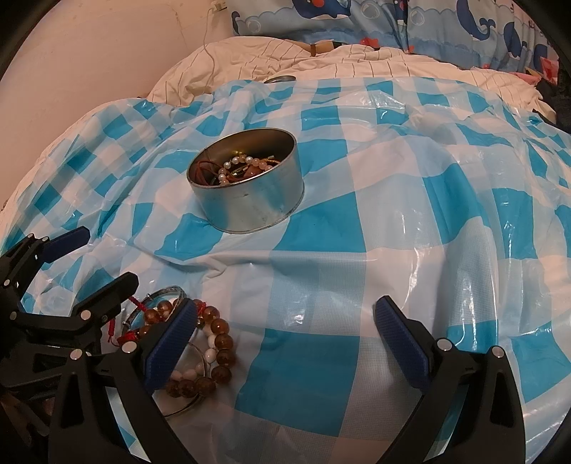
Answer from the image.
- distance from the point at (151, 314) to the round metal tin @ (249, 211): 10.4 centimetres.
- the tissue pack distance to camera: Not in frame.
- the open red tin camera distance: No open red tin in this image.
- larger camera distance the point at (347, 243) or the point at (157, 293): The point at (157, 293).
- farthest of the point at (401, 295) and the point at (316, 122): The point at (316, 122).
